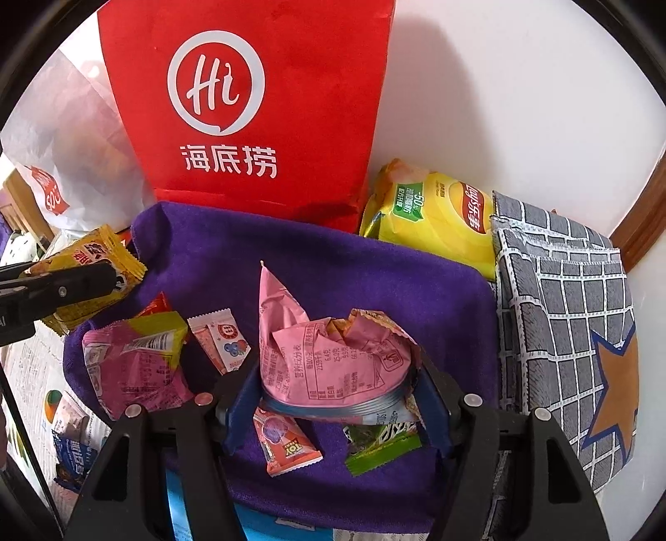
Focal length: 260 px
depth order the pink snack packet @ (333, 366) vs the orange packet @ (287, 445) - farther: the orange packet
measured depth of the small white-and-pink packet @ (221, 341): 6 inches
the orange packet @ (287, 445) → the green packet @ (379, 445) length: 2 inches
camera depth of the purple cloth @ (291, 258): 9 inches
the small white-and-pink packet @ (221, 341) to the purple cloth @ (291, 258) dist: 4 inches
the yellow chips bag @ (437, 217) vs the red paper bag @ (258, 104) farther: the yellow chips bag
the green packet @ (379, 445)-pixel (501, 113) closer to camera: the green packet @ (379, 445)
